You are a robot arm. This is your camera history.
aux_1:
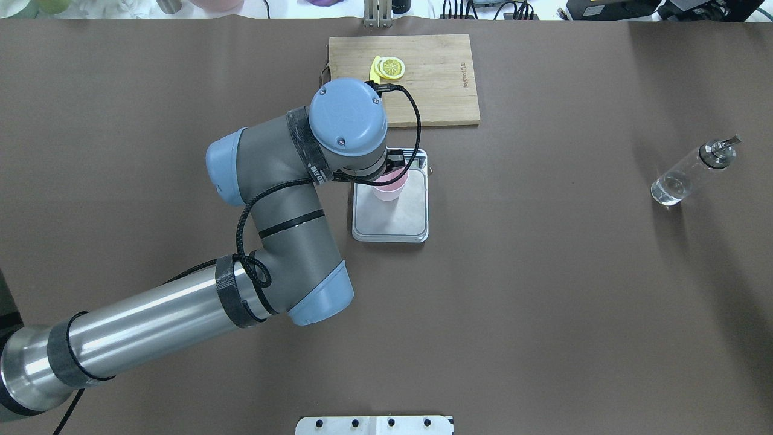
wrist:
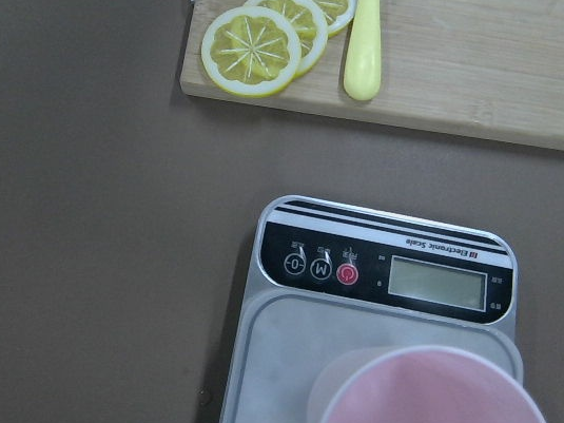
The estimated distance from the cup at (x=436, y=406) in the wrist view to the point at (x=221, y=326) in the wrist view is 0.118 meters.
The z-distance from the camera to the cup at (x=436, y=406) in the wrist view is 0.221 meters.
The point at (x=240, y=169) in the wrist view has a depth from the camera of 0.297 meters.
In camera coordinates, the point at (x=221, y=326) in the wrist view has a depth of 0.275 meters.
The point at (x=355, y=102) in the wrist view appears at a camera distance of 0.296 meters.
